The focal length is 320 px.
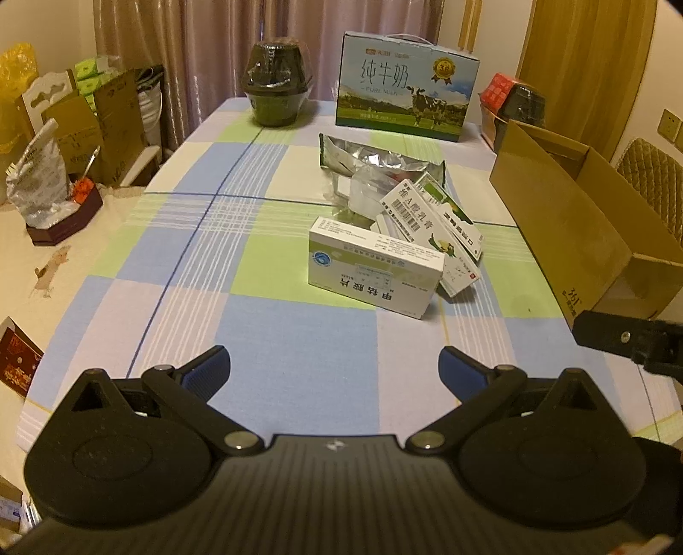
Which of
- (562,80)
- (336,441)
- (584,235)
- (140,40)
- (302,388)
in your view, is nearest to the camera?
(336,441)

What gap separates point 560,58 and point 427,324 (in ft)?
2.88

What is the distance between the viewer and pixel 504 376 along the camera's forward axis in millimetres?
86

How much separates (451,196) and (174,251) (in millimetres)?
414

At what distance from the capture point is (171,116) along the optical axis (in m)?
1.39

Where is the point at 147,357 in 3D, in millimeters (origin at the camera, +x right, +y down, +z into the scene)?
(-178, 79, 254)

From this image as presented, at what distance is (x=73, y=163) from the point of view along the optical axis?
2.667 feet

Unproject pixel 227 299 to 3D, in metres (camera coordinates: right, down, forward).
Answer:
(-0.111, 0.027, 0.311)

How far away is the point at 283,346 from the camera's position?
0.28 m

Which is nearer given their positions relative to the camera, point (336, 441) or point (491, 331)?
point (336, 441)

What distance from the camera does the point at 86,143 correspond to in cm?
79.6

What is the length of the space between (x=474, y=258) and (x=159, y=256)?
1.216ft

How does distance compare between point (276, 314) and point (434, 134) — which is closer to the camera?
point (276, 314)

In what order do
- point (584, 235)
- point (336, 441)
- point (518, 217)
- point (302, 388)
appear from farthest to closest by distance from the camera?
1. point (518, 217)
2. point (584, 235)
3. point (302, 388)
4. point (336, 441)

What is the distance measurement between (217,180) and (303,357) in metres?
0.32

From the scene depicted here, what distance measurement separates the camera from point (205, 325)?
287 millimetres

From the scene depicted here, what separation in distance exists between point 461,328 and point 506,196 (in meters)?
0.30

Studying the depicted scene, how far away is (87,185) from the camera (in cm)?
78.6

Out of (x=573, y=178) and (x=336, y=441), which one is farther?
(x=573, y=178)

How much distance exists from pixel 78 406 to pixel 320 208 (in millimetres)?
390

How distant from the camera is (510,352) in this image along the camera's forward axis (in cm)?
29.1

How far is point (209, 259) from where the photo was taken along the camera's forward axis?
34.6cm

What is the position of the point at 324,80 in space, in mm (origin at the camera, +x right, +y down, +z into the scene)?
(-64, -965, 1397)
